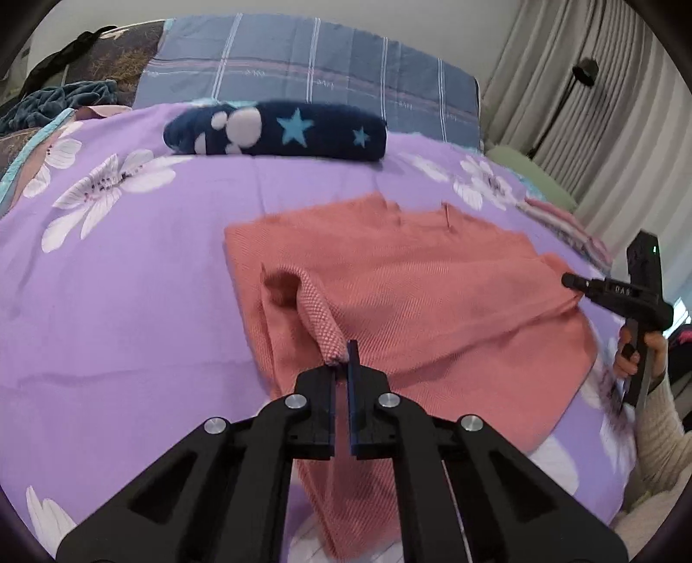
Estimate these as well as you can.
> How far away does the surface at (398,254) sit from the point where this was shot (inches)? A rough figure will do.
9 in.
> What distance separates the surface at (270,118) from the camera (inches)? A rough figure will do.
13 in.
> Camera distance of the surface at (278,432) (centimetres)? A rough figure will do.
6 cm.
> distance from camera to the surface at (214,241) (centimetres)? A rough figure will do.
19 cm.
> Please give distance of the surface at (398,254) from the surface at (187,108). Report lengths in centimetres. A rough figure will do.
59 cm.
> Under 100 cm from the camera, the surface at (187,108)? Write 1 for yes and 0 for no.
1
